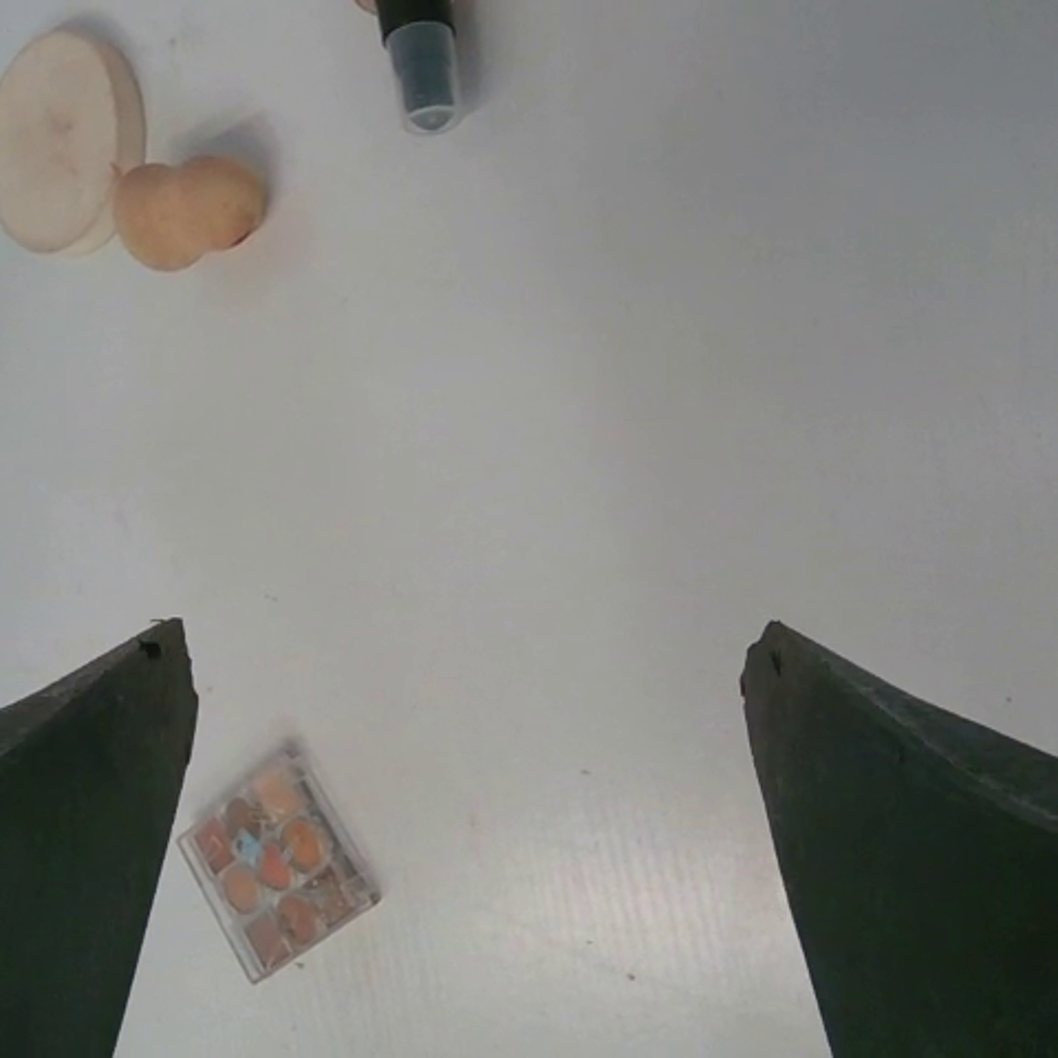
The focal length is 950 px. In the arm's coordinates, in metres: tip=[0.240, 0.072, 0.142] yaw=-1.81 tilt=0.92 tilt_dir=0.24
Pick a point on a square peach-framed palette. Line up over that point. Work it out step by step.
Square peach-framed palette: at (281, 869)
Where the gripper would land: (731, 544)
Error right in the image: about -0.165 m
Error up in the image: about -0.134 m
Image right, in the arm's axes = (cos(yaw), sin(yaw)) = (cos(-1.81), sin(-1.81)) = (-0.237, -0.972)
Image up, in the arm's axes = (-sin(yaw), cos(yaw)) = (0.972, -0.237)
Move = error right * image right + error up * image up = -0.165 * (-0.237, -0.972) + (-0.134) * (0.972, -0.237) = (-0.091, 0.192) m
Goal = tip + move = (0.240, 0.072) + (-0.091, 0.192) = (0.149, 0.264) m
Length of the move = sqrt((-0.091)^2 + 0.192^2) = 0.212 m
Lined up to begin with (within 0.02 m)? 0.212 >= 0.02, so no
